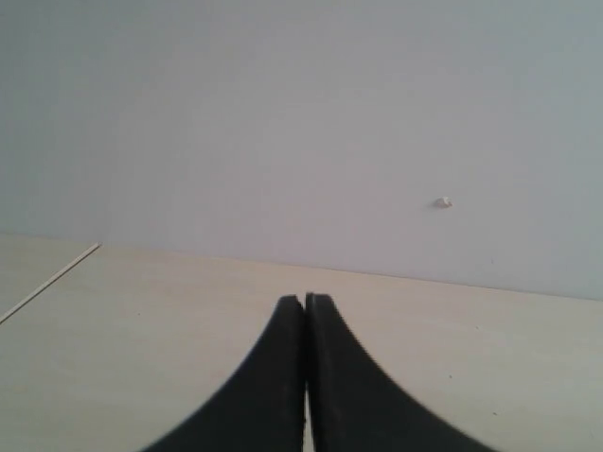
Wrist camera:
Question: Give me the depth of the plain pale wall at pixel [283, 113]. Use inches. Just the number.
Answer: 24

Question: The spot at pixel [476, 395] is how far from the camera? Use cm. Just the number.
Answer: 48

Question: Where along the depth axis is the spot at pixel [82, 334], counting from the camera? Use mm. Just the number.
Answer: 522

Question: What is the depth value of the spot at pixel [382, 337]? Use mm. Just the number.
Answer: 562

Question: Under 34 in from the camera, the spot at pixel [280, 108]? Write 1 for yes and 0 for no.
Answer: 1

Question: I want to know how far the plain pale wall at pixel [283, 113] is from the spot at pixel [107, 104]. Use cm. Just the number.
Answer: 24

